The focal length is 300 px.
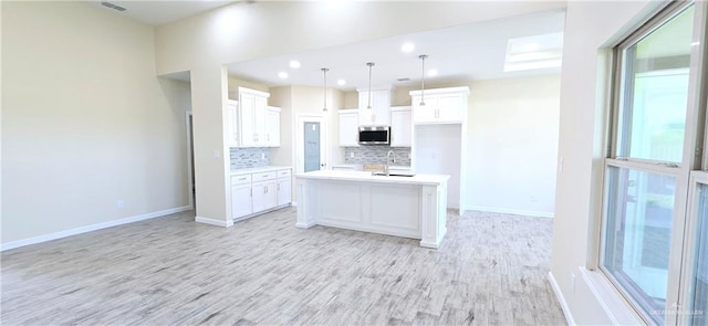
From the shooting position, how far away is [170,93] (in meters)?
5.65

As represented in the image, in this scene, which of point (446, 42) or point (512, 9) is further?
point (446, 42)

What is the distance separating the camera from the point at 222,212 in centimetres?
490

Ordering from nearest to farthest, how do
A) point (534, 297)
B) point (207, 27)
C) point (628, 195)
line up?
point (628, 195) → point (534, 297) → point (207, 27)

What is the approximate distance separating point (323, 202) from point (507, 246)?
2700 mm

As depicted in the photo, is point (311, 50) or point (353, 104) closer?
point (311, 50)

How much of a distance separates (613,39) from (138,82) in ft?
20.6

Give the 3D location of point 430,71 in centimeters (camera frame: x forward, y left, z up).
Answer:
(519, -133, 159)

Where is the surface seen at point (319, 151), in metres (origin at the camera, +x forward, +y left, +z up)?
(6.82, 0.79, 0.25)

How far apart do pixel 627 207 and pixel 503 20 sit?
222 centimetres

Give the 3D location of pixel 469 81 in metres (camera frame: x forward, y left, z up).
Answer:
(5.83, -2.25, 1.59)

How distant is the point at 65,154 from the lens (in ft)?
14.2

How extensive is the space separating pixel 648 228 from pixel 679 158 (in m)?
0.44

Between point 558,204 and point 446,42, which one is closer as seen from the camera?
point 558,204

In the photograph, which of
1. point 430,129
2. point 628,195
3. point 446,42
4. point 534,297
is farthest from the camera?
point 430,129

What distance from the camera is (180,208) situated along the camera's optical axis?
5949 mm

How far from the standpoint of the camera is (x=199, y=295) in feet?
8.73

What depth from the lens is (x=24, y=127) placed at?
3.93 m

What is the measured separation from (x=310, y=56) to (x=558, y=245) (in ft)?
12.3

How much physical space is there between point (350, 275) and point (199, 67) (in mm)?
4140

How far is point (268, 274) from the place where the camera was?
3086 mm

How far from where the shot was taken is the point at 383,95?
638 centimetres

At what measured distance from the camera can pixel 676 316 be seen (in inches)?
41.7
